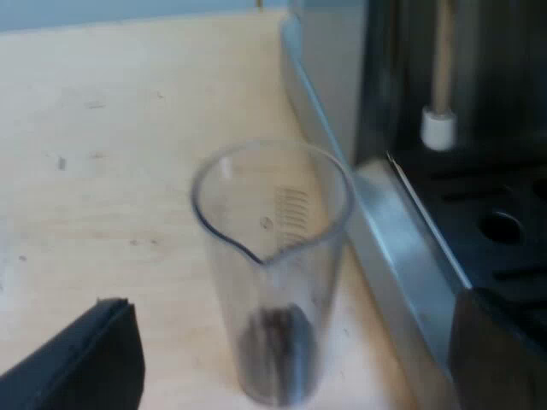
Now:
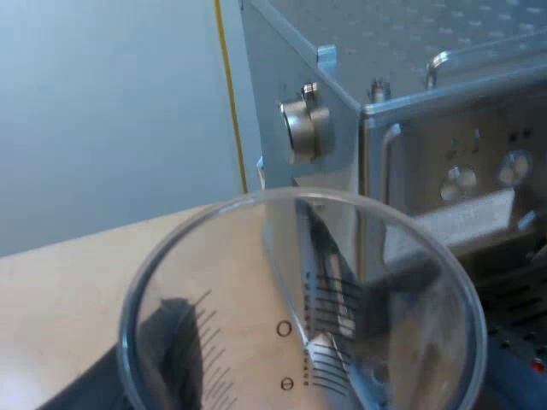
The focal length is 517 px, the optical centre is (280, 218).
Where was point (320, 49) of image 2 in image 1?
out of view
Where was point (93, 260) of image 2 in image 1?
[38, 62]
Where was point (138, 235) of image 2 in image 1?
[108, 41]
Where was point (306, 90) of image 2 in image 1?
out of view
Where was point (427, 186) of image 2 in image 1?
out of view
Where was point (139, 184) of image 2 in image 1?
hidden
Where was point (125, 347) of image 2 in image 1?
on the gripper
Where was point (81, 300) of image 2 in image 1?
[9, 104]
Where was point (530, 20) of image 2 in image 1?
out of view
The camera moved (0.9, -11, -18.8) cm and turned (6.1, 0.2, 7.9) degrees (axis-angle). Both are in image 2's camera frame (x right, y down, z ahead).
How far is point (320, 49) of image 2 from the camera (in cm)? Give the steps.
Same point in image 1: out of view, so can't triangulate
Estimated depth ≈ 25.0 cm
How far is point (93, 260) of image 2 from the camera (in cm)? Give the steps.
Same point in image 1: (38, 62)
Lens distortion: small
Corrected for the turn = (38, 62) rotated by (-6.1, -0.2, -7.9) degrees = (26, 154)
Disparity in y = 154 - 260 = -106 px
Pixels from centre = 154 - 218 = -64 px
Depth = (focal length * move down - pixels from centre * move ahead) / disparity = (517 * (-11) - (-64) * (-18.8)) / (-106) = (-5687 - 1203.2) / (-106) = -6890.2 / (-106) = 65.0 cm
